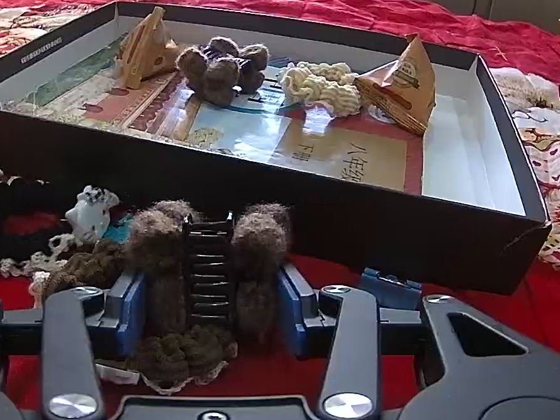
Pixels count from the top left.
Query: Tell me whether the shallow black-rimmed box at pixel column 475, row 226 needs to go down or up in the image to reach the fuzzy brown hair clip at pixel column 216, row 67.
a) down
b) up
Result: b) up
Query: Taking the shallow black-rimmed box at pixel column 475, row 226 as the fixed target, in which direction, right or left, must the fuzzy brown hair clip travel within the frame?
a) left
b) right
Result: b) right
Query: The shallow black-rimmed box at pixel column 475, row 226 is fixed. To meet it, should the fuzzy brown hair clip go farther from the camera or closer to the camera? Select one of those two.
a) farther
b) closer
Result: b) closer
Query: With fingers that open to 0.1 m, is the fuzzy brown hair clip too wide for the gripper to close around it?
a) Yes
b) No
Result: b) No
